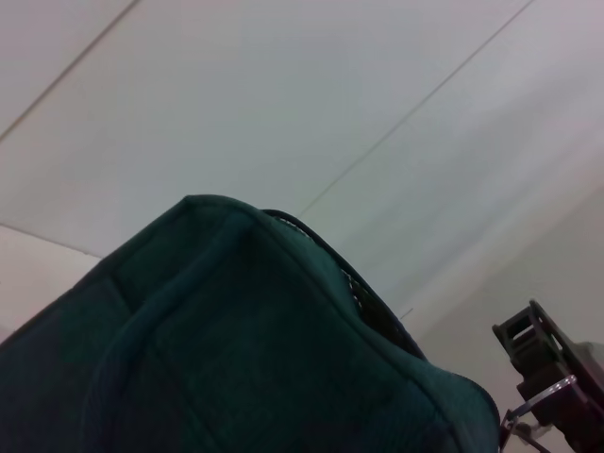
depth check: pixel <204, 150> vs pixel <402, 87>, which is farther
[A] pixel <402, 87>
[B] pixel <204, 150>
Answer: A
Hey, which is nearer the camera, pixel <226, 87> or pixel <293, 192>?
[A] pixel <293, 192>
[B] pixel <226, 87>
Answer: B
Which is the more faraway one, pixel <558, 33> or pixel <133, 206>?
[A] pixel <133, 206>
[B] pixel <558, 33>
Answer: B
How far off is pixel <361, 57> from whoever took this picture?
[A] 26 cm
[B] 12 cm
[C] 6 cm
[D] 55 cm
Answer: D
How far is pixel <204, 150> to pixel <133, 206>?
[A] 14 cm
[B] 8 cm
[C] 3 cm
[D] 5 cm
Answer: B
